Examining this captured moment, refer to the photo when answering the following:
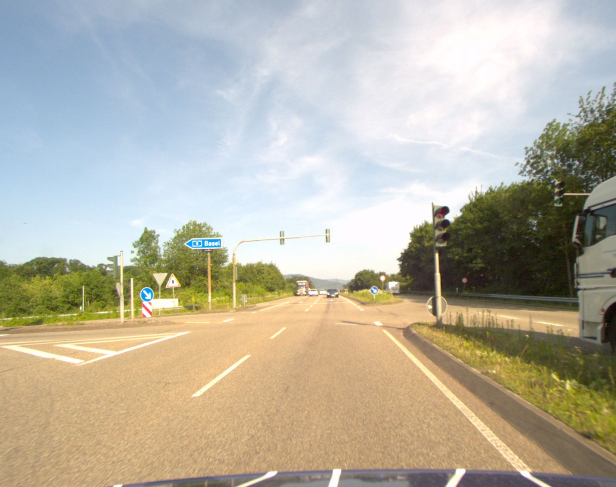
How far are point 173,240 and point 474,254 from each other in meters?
40.1

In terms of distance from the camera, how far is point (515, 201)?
119 ft

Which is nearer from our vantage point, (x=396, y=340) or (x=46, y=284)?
(x=396, y=340)

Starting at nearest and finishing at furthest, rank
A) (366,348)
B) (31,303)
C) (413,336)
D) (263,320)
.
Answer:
(366,348) → (413,336) → (263,320) → (31,303)

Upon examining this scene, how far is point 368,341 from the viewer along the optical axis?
10.3 m

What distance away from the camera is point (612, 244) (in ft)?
20.8

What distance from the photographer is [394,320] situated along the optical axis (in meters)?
16.1

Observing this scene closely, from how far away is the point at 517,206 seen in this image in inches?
1257

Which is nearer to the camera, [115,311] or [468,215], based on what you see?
[115,311]

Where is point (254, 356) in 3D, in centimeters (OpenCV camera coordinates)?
(-130, 280, 891)

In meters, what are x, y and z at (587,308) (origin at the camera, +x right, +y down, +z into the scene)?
(5.64, 1.30, 6.83)

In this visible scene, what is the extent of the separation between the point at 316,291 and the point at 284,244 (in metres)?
47.6

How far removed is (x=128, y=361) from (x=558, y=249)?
109ft

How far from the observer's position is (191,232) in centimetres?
4813

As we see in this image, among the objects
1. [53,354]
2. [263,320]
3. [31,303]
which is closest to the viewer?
[53,354]

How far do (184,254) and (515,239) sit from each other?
37.3 meters

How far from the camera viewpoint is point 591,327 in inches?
263

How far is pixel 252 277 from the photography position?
78.1 metres

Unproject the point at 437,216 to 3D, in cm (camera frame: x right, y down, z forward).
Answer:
(359, -71, 994)

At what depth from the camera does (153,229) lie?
42.8 meters

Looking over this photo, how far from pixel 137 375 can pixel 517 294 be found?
125ft

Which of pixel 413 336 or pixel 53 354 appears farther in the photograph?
pixel 53 354

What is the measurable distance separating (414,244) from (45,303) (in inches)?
2417
